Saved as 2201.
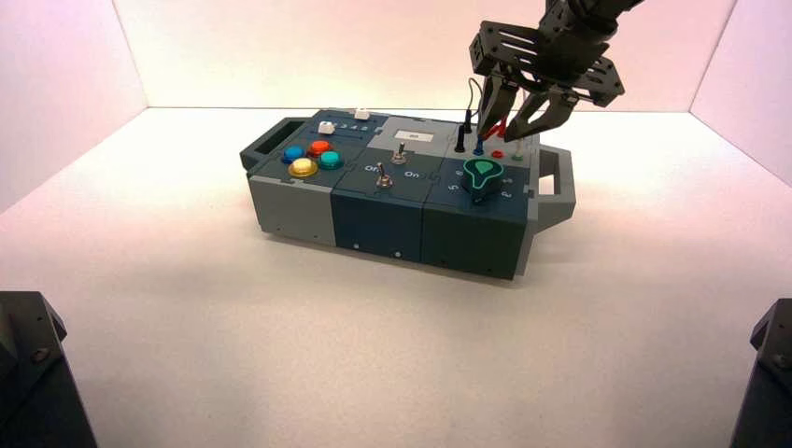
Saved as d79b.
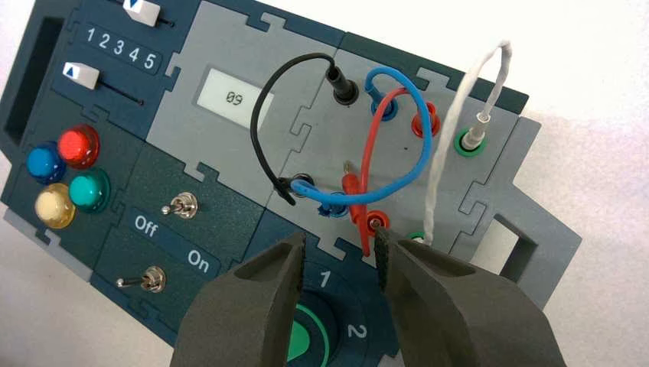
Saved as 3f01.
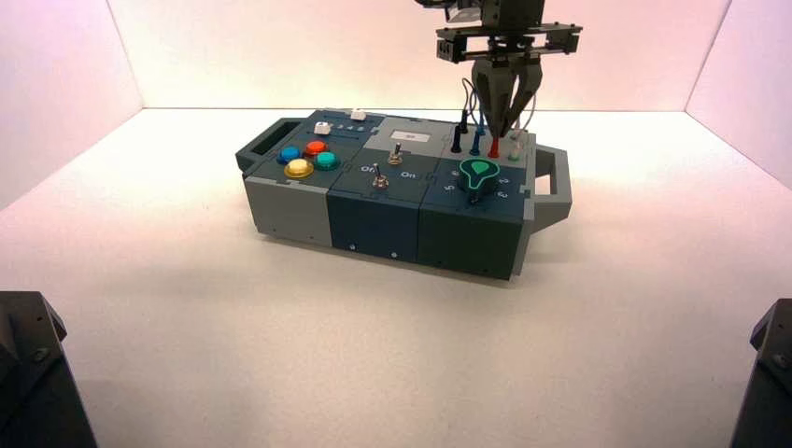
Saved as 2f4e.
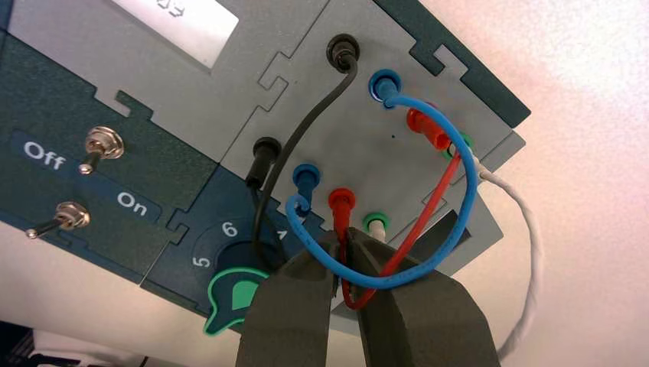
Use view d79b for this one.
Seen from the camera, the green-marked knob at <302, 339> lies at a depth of 6.2 inches.
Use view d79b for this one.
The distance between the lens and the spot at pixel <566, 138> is 8.7 inches.
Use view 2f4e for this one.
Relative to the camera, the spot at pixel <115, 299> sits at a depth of 13.2 inches.
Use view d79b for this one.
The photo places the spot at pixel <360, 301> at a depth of 6.7 inches.
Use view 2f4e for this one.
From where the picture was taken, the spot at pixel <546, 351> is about 14.7 inches away.
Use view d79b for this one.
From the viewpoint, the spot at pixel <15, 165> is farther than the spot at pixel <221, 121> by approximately 1.9 inches.
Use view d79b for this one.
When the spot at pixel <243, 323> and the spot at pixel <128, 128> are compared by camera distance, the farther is the spot at pixel <128, 128>.
